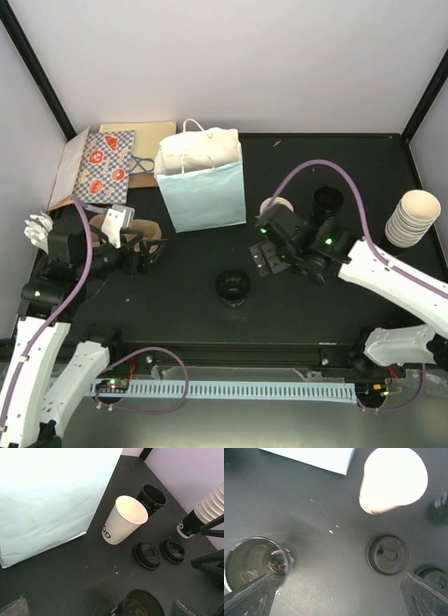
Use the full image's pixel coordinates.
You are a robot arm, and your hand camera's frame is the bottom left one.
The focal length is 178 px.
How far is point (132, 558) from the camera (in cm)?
49.4
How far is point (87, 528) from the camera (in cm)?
44.3
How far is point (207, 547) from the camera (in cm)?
68.5
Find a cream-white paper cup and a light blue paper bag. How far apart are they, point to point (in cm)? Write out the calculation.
Cream-white paper cup: at (124, 520), depth ≈ 40.0 cm
Light blue paper bag: at (44, 489), depth ≈ 23.0 cm
Offset across the image ≈ 13.0 cm
Depth offset = 40.0 - 23.0 = 17.0 cm
Distance = sqrt(offset across the image^2 + depth offset^2) = sqrt(13.0^2 + 17.0^2) = 21.4 cm
